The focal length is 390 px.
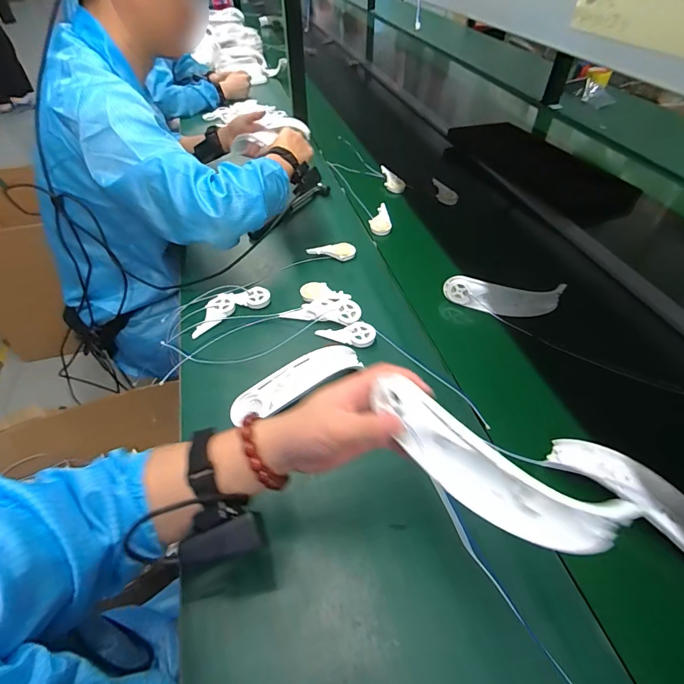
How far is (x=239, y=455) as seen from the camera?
1.136 ft

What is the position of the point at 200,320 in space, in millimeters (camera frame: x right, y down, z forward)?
(-234, -35, 649)

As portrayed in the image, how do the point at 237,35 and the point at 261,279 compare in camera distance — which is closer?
the point at 261,279

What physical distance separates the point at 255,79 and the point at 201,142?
0.81 m

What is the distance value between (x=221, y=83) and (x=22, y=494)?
1488mm

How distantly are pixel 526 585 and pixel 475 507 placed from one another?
23.5cm

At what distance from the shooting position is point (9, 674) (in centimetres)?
19.3

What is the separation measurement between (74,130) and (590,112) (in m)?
1.54

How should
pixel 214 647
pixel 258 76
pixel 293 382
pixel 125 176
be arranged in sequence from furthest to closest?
pixel 258 76 → pixel 125 176 → pixel 293 382 → pixel 214 647

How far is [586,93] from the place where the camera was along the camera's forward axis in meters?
1.38

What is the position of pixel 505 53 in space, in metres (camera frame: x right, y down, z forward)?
(0.873, -1.538, 2.088)

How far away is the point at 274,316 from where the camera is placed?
65.5 centimetres

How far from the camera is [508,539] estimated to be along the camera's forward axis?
1.620 feet

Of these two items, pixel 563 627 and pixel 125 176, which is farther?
pixel 125 176

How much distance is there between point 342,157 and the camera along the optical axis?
3.599 feet

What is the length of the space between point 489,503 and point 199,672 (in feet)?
0.97

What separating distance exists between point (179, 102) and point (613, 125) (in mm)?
1432

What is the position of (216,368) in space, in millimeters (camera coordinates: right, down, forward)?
(-194, 41, 604)

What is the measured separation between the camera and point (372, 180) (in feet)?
3.33

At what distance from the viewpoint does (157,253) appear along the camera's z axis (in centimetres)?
79.0

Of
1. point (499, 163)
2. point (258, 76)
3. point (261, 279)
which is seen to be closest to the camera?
point (261, 279)

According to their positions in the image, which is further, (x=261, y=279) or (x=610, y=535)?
(x=261, y=279)

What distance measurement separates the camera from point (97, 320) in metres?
0.84
